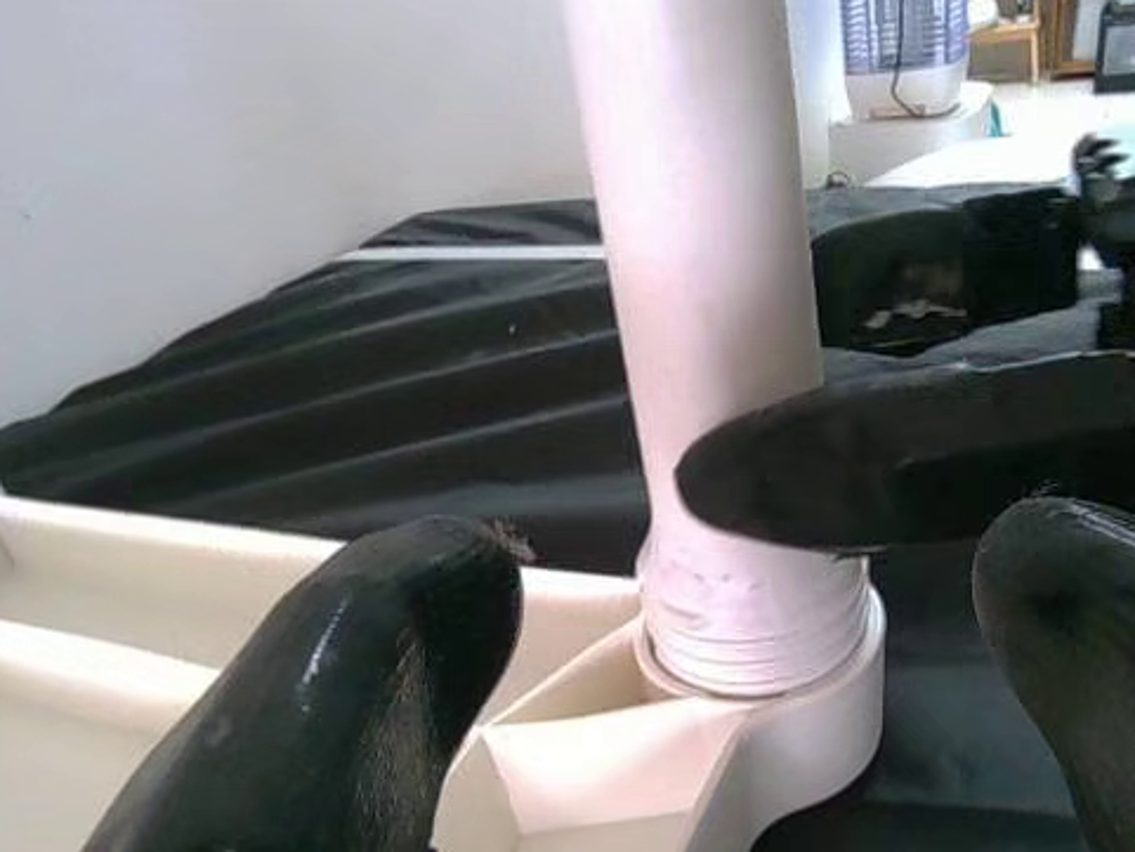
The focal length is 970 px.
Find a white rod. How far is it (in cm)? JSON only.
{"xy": [673, 29], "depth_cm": 17.2}
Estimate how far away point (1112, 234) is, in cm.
14.8
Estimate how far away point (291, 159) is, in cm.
83.5
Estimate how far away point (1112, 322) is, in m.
0.163
